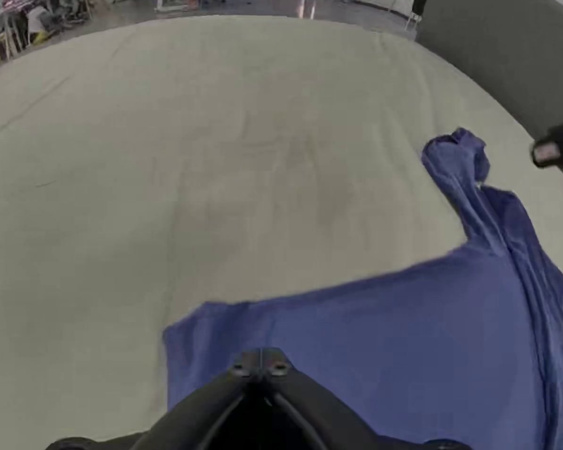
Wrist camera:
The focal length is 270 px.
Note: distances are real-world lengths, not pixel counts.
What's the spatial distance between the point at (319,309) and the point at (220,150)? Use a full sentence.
The distance from the point at (319,309) to the point at (220,150) is 22.1 cm.
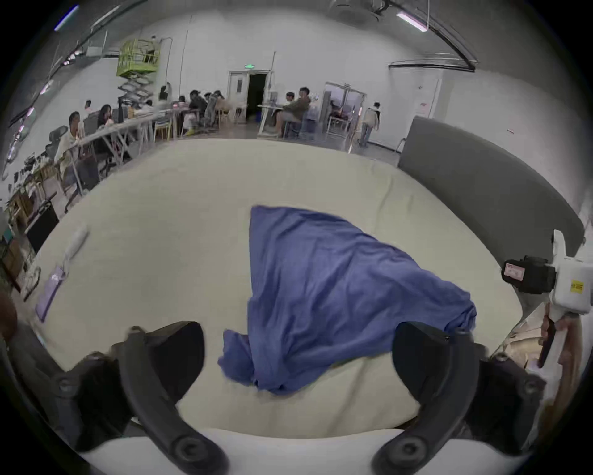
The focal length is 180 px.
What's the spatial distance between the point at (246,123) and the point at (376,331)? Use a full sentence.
The distance from the point at (246,123) to the point at (376,331) is 691.4 cm.
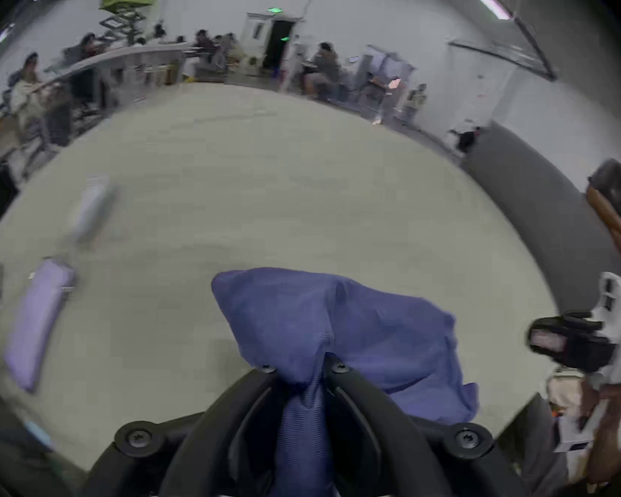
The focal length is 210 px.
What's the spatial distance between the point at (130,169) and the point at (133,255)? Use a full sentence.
The distance from the point at (130,169) to the point at (133,255) is 21.6 cm.
